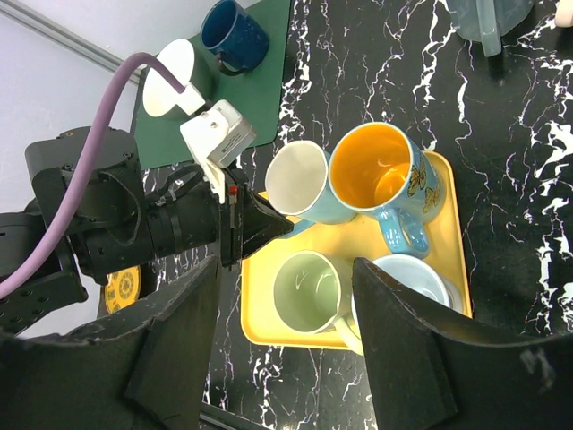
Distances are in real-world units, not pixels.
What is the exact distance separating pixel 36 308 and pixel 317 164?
0.270 m

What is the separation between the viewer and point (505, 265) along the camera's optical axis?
343mm

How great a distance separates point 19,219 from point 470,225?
411 mm

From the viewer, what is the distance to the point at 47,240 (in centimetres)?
21.8

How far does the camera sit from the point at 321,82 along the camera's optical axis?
53.0 centimetres

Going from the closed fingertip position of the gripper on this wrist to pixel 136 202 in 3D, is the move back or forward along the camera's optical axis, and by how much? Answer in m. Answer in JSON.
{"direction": "forward", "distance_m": 0.123}

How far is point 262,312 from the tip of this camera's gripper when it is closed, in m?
0.376

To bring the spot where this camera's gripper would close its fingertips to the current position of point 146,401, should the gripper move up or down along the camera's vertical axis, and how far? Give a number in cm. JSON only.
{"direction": "down", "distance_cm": 1.9}

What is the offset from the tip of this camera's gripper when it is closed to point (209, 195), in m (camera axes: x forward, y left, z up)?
(0.163, 0.070, 0.040)

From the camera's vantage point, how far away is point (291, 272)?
0.403m

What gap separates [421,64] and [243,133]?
290mm

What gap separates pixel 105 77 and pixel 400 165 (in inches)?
31.29

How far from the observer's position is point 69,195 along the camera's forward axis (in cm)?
21.2

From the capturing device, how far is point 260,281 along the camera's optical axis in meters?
0.518

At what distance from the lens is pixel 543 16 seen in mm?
367

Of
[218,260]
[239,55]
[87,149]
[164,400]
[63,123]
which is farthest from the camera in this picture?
[63,123]

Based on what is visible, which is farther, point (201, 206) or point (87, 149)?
point (201, 206)

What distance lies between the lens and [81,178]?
0.695ft

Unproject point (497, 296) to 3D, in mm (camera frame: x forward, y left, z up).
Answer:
(342, -204, -77)

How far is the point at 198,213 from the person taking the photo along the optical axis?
1.010 feet

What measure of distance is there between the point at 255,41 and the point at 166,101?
230mm

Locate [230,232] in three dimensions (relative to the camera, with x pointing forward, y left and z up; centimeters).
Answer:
(31.9, 5.4, -1.2)

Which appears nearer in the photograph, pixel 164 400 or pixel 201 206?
pixel 164 400

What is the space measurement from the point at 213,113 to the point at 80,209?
0.120 m

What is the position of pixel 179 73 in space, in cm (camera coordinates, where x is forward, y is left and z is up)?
(70.2, 22.3, 29.4)

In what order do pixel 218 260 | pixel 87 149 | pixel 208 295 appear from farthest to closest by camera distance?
pixel 218 260 > pixel 87 149 > pixel 208 295

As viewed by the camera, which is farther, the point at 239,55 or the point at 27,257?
the point at 239,55
